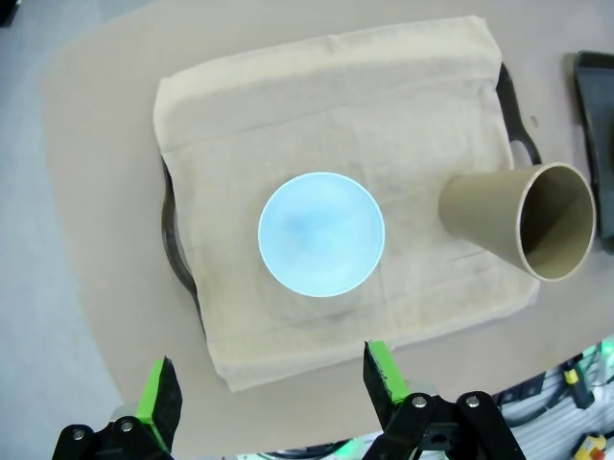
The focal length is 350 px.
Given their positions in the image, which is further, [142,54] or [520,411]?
[520,411]

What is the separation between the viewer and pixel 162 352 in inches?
15.34

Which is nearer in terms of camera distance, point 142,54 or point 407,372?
point 142,54

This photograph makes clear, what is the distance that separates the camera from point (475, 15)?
32.7 cm

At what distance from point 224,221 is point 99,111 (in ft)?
0.672

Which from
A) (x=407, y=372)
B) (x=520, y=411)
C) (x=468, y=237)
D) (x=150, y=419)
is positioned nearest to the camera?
(x=150, y=419)

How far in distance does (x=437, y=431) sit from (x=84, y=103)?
0.450 metres

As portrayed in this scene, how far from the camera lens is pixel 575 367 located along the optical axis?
514 mm

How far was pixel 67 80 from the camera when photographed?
1.104 ft

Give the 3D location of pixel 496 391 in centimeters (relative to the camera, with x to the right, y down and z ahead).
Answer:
(27.8, 21.7, 40.3)

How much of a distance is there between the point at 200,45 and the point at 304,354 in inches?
14.16

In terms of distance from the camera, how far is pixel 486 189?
9.81 inches

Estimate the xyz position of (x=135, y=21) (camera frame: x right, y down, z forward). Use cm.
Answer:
(-19.5, -25.8, 32.8)

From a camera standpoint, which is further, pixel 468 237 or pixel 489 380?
pixel 489 380

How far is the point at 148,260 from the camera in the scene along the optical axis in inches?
14.62

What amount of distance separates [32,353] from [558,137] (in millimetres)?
1909

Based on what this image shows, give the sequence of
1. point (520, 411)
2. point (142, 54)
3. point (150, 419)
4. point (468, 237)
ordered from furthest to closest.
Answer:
point (520, 411)
point (142, 54)
point (468, 237)
point (150, 419)

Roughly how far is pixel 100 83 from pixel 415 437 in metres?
0.442

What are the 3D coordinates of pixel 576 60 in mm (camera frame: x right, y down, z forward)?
(366, -234, 310)

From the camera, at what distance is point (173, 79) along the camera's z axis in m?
0.340

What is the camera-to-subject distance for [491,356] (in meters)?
0.394

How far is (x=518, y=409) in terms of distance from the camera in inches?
22.49
